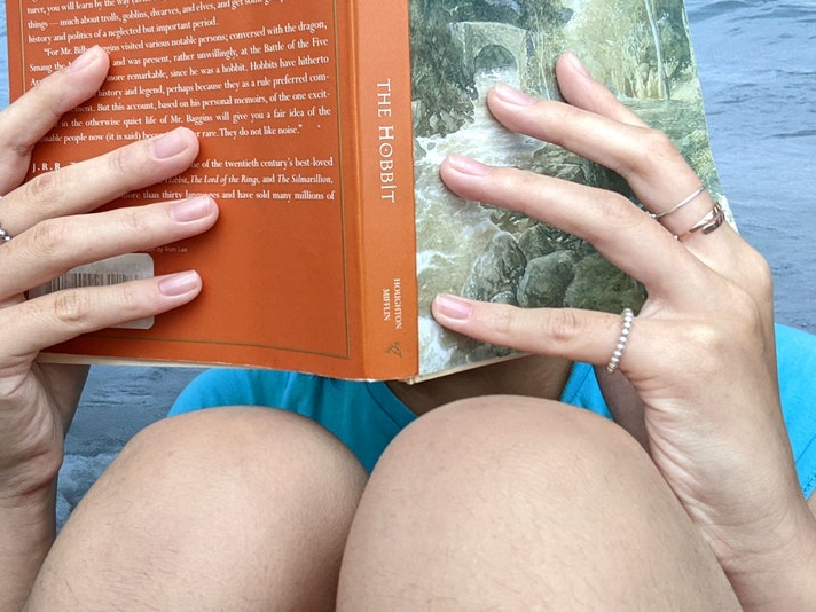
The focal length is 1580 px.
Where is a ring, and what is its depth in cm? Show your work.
Pixel: (621, 340)
Edges: (611, 373), (632, 308)
Size in the image = √((632 − 611)² + (373 − 308)²) = 68 px
Physical size ≈ 2.0 cm
Distance = focal length × physical size ÷ size in the image = 1580 × 2.0 ÷ 68 = 46.5 cm
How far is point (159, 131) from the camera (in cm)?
51.4
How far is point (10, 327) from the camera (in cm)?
51.5
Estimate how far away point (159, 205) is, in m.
0.51
